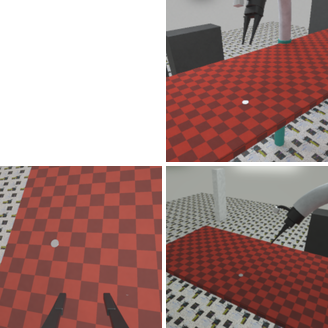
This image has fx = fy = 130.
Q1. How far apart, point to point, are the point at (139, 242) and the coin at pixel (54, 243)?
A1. 0.207 m

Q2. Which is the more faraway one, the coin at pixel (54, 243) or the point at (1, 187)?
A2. the point at (1, 187)

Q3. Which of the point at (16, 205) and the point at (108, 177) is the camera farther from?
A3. the point at (16, 205)

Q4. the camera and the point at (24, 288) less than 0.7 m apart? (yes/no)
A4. yes

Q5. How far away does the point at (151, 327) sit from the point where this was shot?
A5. 0.243 m

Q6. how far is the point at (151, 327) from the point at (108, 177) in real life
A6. 0.376 m

